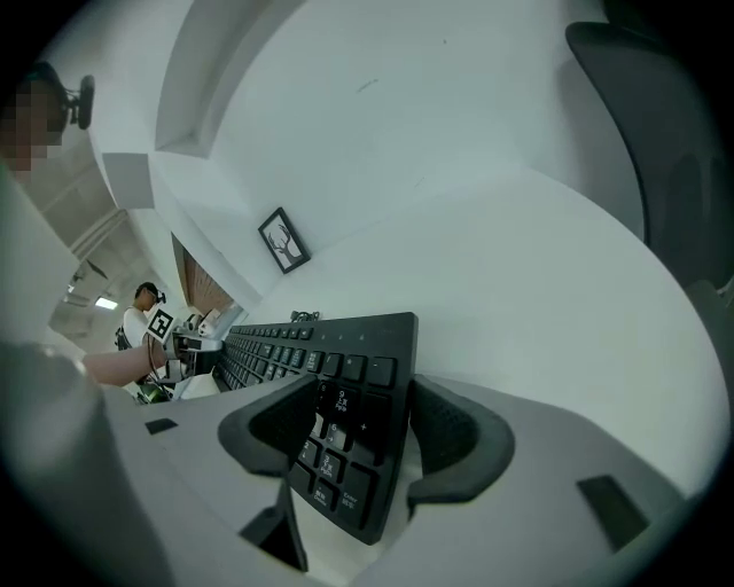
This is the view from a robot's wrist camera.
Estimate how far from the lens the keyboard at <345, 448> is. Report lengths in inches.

It's about 3.4 in away.

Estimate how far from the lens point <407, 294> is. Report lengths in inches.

It's about 6.9 in away.

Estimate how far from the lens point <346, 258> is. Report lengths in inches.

It's about 13.9 in away.

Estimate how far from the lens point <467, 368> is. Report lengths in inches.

It's about 3.7 in away.

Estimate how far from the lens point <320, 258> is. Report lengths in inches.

It's about 19.0 in away.

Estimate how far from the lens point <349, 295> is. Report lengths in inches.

It's about 9.4 in away.

